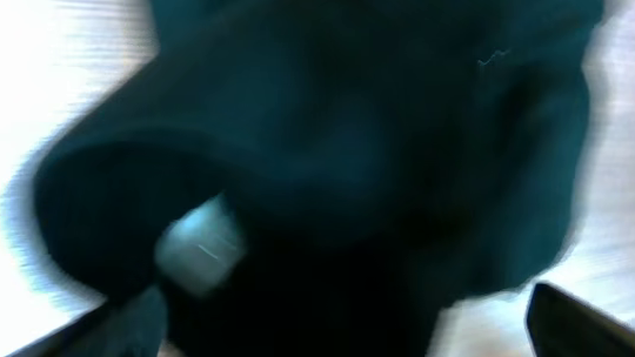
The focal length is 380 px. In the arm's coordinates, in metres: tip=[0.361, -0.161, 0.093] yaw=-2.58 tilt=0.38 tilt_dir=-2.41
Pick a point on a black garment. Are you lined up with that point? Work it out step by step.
Black garment: at (358, 94)
Going straight down, the gripper lands at: (270, 161)
Gap right in the picture: about 0.046 m
Gap up in the picture: about 0.028 m
Picture right, in the arm's axes = (cos(yaw), sin(yaw)) = (cos(-2.58), sin(-2.58)) = (-0.846, -0.533)
Picture up, in the arm's axes = (-sin(yaw), cos(yaw)) = (0.533, -0.846)
Move = gap right * picture right + gap up * picture up = 0.046 * (-0.846, -0.533) + 0.028 * (0.533, -0.846) = (-0.024, -0.048) m
Goal = tip + move = (0.361, -0.161) + (-0.024, -0.048) = (0.337, -0.209) m
Distance to move = sqrt((-0.024)^2 + (-0.048)^2) = 0.054 m
Lined up (within 0.02 m)? 0.054 >= 0.02, so no
